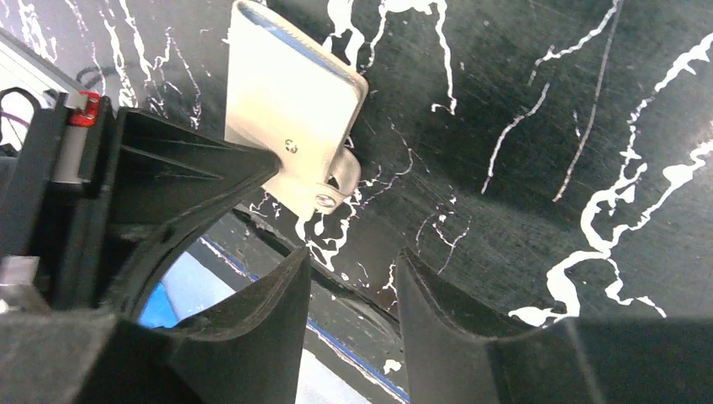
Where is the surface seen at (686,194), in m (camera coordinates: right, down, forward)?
(0.112, -0.004, 0.122)

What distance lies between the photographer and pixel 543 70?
127 mm

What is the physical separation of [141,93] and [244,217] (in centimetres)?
12.9

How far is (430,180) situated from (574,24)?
0.279 feet

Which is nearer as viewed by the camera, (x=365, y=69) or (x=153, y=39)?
(x=365, y=69)

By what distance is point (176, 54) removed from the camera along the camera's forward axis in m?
0.240

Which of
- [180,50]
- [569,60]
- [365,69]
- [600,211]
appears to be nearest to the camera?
[569,60]

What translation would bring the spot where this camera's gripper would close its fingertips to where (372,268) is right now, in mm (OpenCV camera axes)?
(12, 23, 95)

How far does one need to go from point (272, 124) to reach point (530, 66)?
0.418 ft

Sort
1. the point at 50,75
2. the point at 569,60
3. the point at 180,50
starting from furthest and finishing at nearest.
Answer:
the point at 50,75 → the point at 180,50 → the point at 569,60

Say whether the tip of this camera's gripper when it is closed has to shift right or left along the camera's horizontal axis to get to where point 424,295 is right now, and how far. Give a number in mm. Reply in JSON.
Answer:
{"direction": "right", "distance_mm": 19}

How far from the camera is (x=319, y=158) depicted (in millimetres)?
192

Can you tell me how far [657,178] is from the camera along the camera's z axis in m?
0.124

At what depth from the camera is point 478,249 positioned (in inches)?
7.30

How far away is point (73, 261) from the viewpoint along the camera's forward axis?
0.125 meters

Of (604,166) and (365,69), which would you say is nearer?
(604,166)

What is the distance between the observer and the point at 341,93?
16.2 cm

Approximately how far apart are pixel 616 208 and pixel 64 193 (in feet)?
0.684

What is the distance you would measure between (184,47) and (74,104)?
0.334 feet

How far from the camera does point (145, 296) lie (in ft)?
0.548

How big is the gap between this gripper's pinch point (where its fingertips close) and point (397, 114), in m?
0.068

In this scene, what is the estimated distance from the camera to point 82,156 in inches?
5.54

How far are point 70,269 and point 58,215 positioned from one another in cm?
2.5

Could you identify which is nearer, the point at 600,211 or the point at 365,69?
the point at 600,211

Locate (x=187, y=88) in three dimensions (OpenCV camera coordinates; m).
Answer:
(-0.119, -0.082, 0.254)

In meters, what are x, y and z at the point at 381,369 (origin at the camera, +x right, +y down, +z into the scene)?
(0.021, 0.144, 0.318)

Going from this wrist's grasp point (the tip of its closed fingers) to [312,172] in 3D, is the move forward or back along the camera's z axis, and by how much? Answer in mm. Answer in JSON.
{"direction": "forward", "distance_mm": 52}
